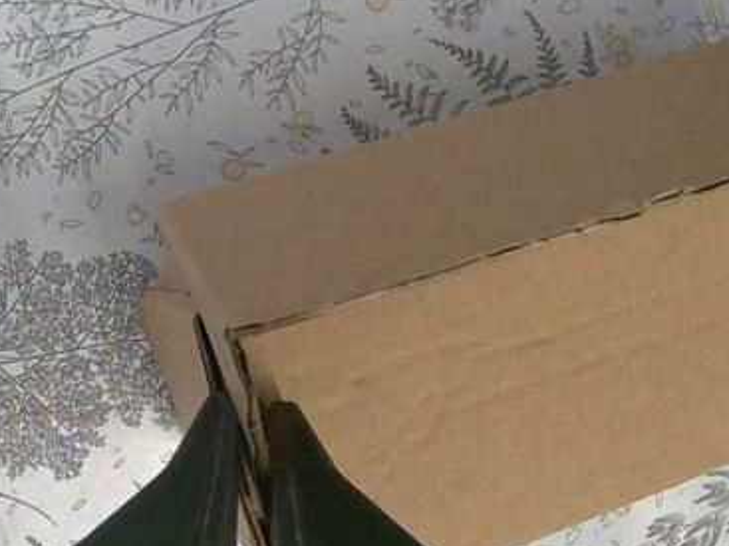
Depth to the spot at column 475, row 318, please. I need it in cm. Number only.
15.5

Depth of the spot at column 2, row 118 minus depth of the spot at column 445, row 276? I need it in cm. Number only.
15.4

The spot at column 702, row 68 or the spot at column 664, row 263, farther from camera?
spot at column 702, row 68

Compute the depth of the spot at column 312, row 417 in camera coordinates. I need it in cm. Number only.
14.8

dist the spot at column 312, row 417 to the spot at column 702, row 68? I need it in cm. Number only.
12.1

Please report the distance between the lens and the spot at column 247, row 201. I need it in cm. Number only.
16.5

